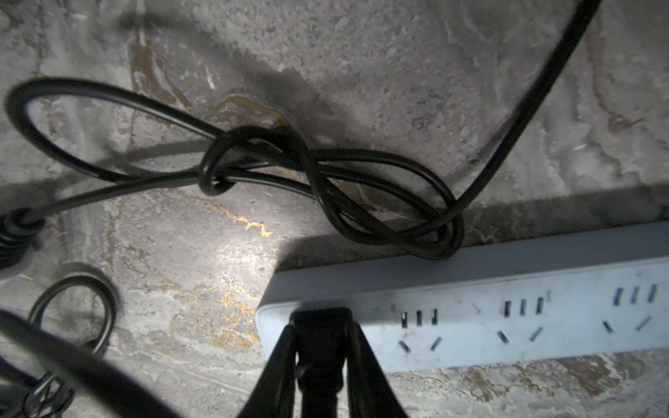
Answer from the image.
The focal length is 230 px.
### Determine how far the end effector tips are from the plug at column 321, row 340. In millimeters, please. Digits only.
11

